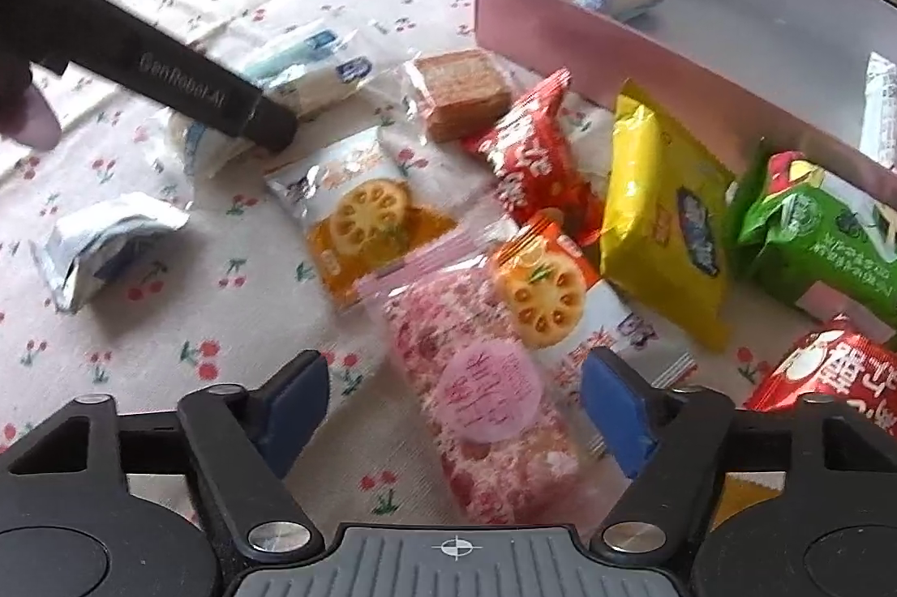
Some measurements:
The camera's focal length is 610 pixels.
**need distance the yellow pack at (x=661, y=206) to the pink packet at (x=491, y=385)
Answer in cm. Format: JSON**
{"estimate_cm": 8.2}

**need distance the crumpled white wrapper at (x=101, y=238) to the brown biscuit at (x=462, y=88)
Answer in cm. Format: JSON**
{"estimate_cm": 15.4}

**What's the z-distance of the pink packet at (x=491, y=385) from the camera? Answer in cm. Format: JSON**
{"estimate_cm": 15.3}

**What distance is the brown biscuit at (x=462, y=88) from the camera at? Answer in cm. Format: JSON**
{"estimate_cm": 24.7}

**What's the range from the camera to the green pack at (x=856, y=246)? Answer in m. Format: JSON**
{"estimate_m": 0.177}

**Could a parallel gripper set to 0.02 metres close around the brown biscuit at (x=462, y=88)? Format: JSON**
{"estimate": false}

